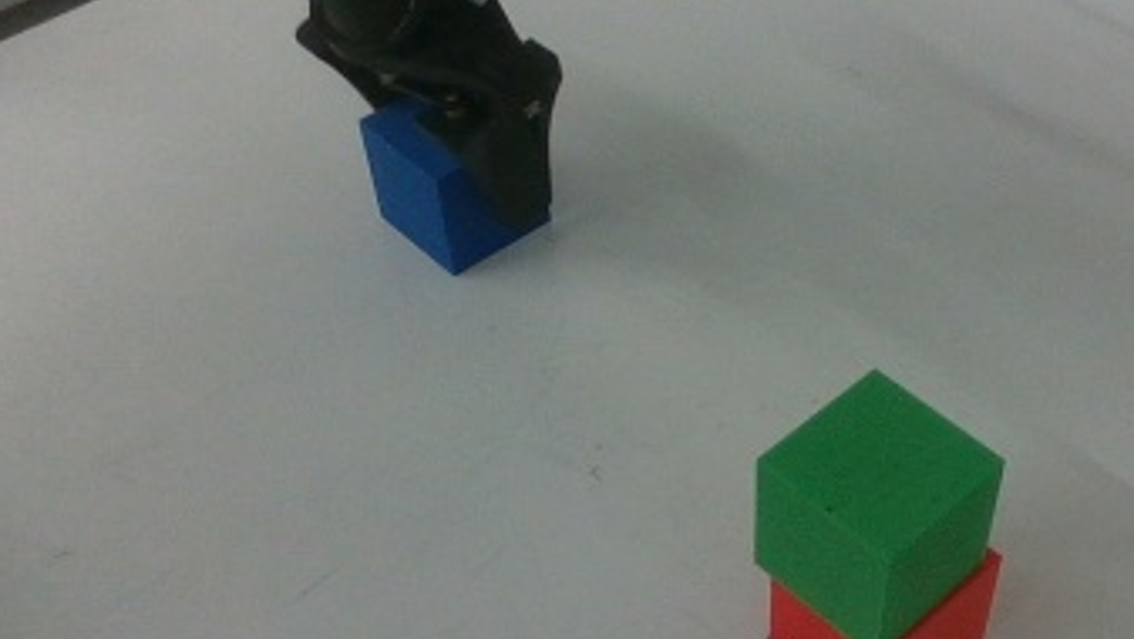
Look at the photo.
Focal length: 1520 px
The real width of the green cube is roughly 2.6 inches.
